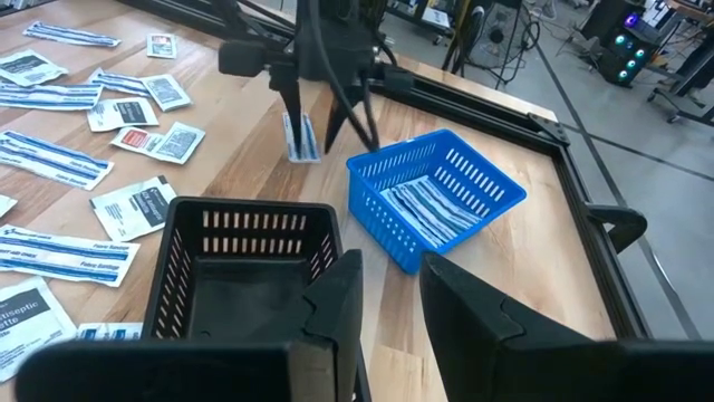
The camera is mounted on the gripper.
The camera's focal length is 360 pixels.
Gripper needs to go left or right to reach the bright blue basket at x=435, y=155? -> right
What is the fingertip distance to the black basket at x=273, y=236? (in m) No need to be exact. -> 0.18 m
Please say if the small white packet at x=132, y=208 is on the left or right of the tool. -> left
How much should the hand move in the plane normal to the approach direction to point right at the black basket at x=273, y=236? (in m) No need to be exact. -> left 0.08 m; down 0.07 m
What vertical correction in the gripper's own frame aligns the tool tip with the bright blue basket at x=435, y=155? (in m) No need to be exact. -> down 0.04 m
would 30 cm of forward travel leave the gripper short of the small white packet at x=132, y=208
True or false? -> false
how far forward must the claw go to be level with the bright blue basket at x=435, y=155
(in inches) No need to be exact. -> 12 in
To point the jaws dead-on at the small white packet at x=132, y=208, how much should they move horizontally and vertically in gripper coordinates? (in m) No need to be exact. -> left 0.19 m; down 0.05 m
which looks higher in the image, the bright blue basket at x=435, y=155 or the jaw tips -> the bright blue basket at x=435, y=155
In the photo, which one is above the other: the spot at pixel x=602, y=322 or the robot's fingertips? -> the robot's fingertips
